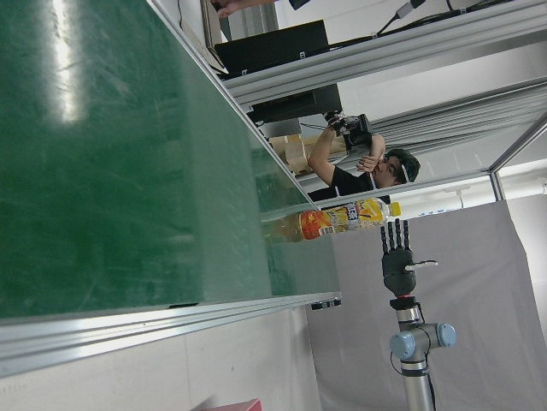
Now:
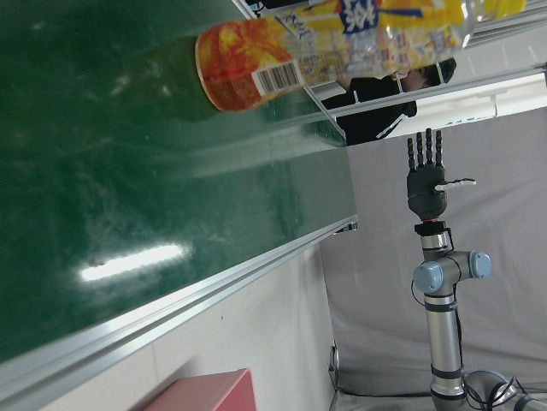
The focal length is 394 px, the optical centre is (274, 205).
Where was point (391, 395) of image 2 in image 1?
out of view
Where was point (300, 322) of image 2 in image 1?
[292, 390]
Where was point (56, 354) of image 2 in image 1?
[216, 307]
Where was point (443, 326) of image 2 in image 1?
[418, 389]
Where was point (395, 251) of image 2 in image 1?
[376, 327]
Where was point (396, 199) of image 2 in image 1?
[374, 280]
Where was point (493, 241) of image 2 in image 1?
[461, 317]
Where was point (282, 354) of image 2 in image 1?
out of view
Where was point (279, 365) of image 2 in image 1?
out of view
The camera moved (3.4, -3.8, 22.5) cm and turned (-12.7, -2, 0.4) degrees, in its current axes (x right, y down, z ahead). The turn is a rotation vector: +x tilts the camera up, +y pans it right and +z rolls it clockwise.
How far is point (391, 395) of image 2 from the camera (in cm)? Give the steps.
Same point in image 1: out of view, so can't triangulate
Depth ≈ 143.6 cm
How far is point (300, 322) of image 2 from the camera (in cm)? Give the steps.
Same point in image 1: (292, 390)
Lens distortion: small
Corrected for the turn = (292, 390) rotated by (12.7, 2, -0.4) degrees = (305, 292)
Disparity in y = 292 - 322 = -30 px
Pixels from centre = 292 - 205 = 87 px
Depth = (focal length * move down - pixels from centre * move ahead) / disparity = (394 * (-3.8) - 87 * 22.5) / (-30) = (-1497.2 - 1957.5) / (-30) = -3454.7 / (-30) = 115.2 cm
